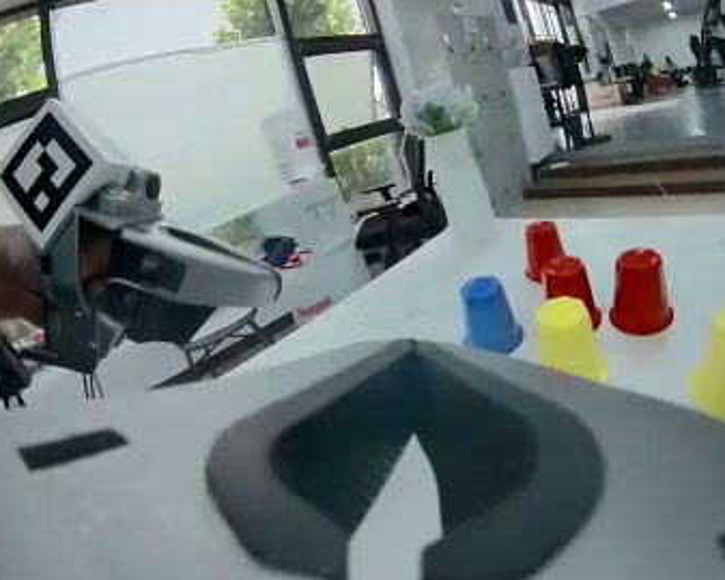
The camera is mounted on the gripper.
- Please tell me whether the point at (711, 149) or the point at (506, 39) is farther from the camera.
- The point at (506, 39).
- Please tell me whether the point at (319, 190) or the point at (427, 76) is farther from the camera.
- The point at (427, 76).
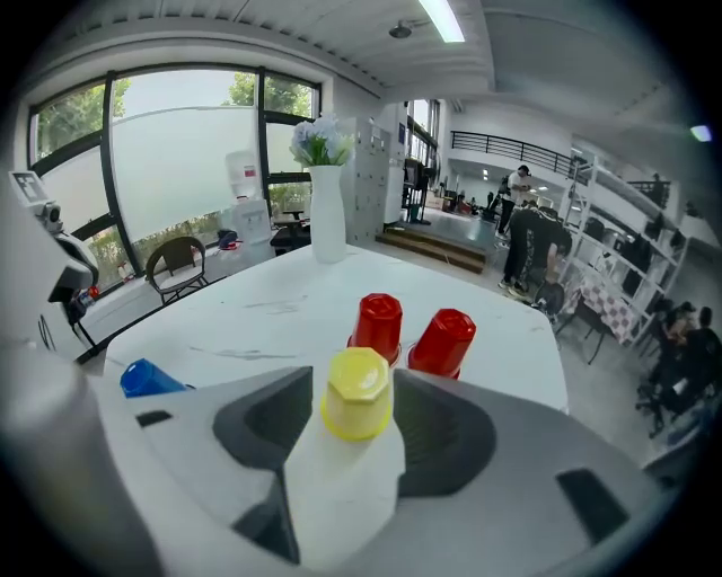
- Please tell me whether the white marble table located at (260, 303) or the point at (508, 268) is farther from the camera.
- The point at (508, 268).
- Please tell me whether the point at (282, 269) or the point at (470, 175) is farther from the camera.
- The point at (470, 175).
